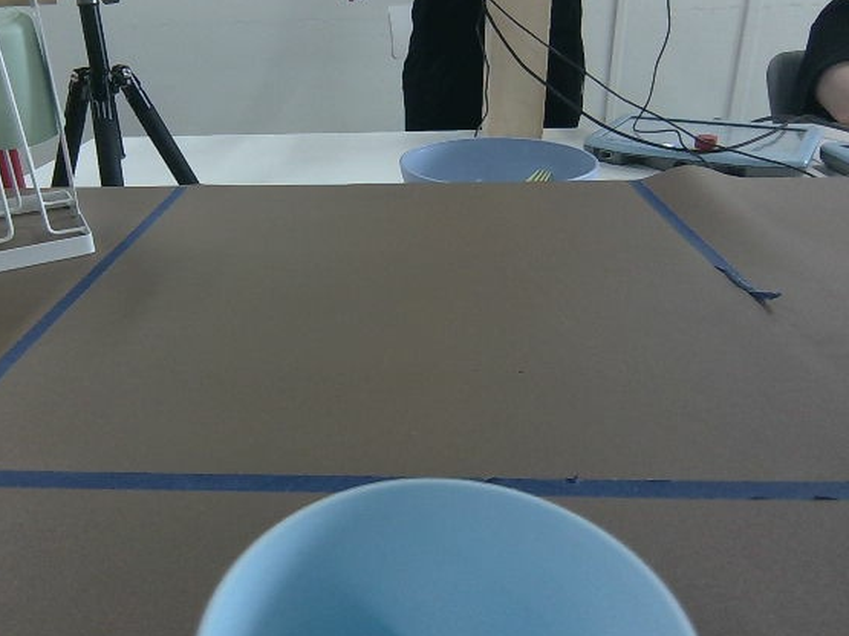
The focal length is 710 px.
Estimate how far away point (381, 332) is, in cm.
38.1
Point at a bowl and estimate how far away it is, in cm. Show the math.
Pixel: (473, 159)
Opposite edges: (401, 161), (594, 157)
Apparent size = √((594 - 401)² + (161 - 157)²) = 193 px
Actual size ≈ 19.6 cm
Depth = focal length × actual size / apparent size = 710 × 19.6 / 193 = 72.1 cm
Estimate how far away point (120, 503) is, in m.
0.266
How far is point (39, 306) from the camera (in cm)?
42.4
